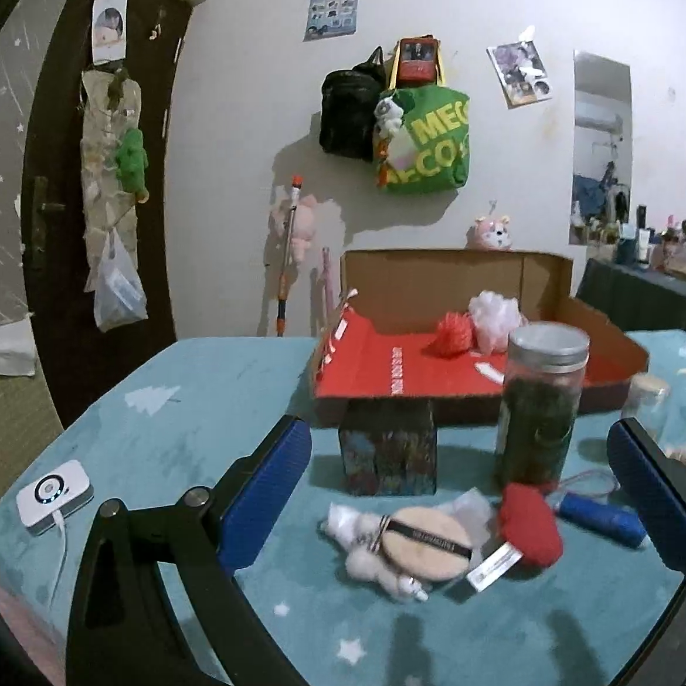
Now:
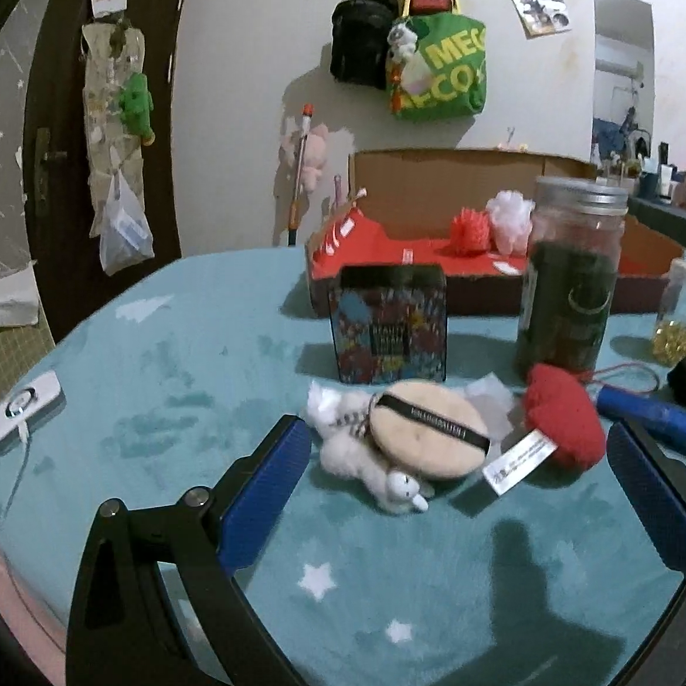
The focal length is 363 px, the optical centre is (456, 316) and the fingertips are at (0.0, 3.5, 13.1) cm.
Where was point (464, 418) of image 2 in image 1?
[453, 534]
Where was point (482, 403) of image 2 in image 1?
[466, 516]
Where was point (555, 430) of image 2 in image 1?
[521, 542]
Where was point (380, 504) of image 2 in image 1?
[392, 597]
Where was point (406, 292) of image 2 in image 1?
[403, 433]
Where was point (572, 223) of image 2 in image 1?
[538, 379]
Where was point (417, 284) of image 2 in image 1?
[412, 427]
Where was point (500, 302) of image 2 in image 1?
[481, 414]
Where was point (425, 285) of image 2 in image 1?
[419, 427]
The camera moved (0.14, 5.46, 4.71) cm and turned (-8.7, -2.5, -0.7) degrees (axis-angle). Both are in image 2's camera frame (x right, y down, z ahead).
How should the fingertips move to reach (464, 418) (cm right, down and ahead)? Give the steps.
Same point in image 1: (453, 534)
Lens distortion: too large to triangulate
Estimated depth ~ 16.1 cm
Right of the camera = (x - centre x) * depth / focal length = (464 - 456) * 16.1 / 363 = 0.4 cm
Down from the camera = (y - centre y) * depth / focal length = (418 - 316) * 16.1 / 363 = 4.5 cm
From the fingertips = (right, down, depth) - fingertips = (0.4, 4.5, 16.1) - (0.0, 3.5, 13.1) = (0.4, 1.0, 3.0) cm
Between the fingers? no
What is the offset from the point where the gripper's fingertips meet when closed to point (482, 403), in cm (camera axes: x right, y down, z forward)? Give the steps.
Same point in image 1: (466, 516)
Lens distortion: too large to triangulate
Estimated depth ~ 19.6 cm
Right of the camera = (x - centre x) * depth / focal length = (482 - 456) * 19.6 / 363 = 1.4 cm
Down from the camera = (y - centre y) * depth / focal length = (403 - 316) * 19.6 / 363 = 4.7 cm
From the fingertips = (right, down, depth) - fingertips = (1.4, 4.7, 19.6) - (0.0, 3.5, 13.1) = (1.4, 1.2, 6.5) cm
Between the fingers? no
